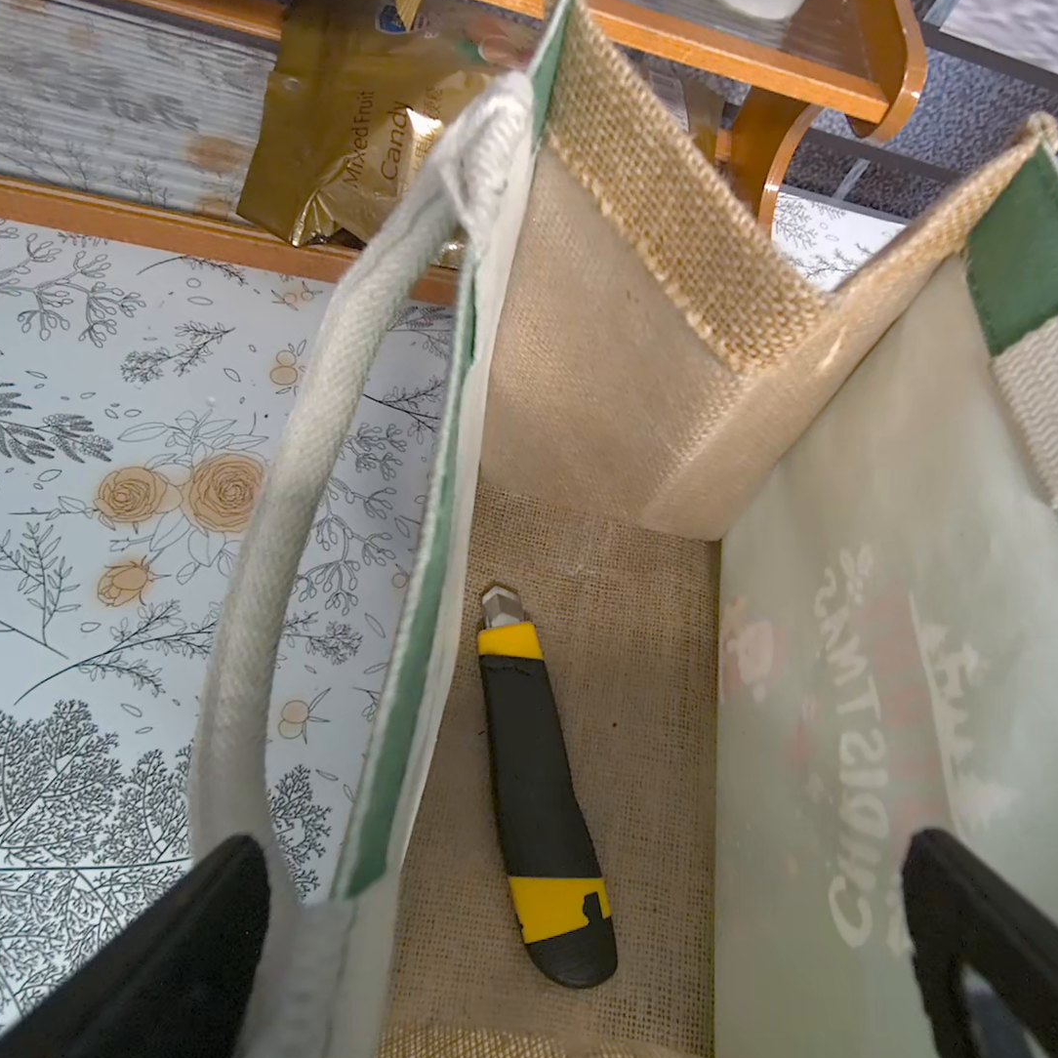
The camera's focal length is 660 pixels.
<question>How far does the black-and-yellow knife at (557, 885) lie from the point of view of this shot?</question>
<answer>Approximately 271 mm.</answer>
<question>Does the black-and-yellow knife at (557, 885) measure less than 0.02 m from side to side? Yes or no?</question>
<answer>no</answer>
